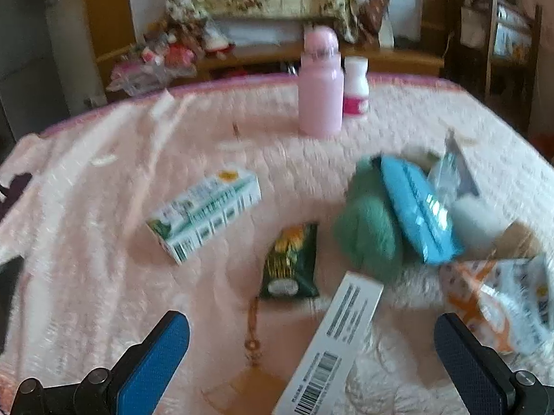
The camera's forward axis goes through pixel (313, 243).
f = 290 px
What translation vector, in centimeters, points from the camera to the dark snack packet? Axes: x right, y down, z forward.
(-1.7, 2.0, 23.5)
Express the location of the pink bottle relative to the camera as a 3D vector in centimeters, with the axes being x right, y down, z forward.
(1.4, -21.9, 36.8)
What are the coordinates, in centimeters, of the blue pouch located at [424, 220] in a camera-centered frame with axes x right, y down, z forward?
(9.6, -1.3, 23.6)
